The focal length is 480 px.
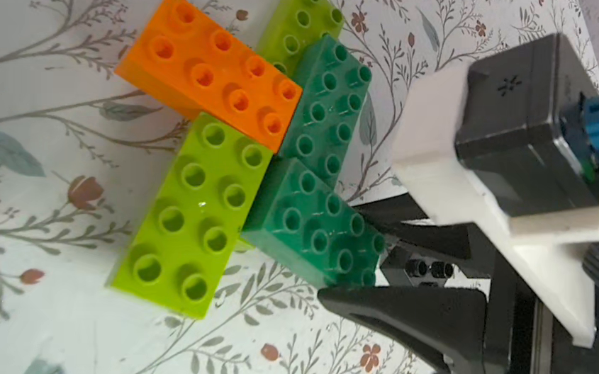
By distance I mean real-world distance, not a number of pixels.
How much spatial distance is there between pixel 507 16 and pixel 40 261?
1.227 feet

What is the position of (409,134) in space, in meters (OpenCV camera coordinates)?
(0.029, -0.013, 0.122)

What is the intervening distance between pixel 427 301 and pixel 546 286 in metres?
0.057

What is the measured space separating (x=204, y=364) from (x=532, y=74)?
0.175 m

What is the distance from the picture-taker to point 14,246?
190 millimetres

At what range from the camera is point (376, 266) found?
219mm

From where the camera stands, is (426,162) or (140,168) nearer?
(426,162)

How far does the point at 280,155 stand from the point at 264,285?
59mm

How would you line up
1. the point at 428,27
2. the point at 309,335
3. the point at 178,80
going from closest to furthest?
1. the point at 178,80
2. the point at 309,335
3. the point at 428,27

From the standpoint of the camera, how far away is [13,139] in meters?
0.191

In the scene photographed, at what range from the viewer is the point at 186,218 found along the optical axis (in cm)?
19.1

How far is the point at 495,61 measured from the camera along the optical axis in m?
0.112

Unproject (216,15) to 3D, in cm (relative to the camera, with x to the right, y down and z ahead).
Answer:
(-3.7, -7.7, 23.3)

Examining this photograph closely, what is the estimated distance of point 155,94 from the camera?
207 mm

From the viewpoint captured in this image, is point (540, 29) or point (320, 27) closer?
point (320, 27)

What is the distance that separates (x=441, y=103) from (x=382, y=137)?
165 millimetres

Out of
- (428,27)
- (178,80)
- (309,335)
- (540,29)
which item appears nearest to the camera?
(178,80)

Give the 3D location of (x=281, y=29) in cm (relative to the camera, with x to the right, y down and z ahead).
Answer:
(-0.8, -7.2, 23.3)

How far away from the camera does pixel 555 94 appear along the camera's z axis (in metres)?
0.090

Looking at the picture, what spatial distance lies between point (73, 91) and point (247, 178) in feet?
0.231

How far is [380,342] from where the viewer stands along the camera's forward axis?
26.9cm

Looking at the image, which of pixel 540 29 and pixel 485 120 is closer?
pixel 485 120

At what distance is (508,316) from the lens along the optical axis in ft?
0.512
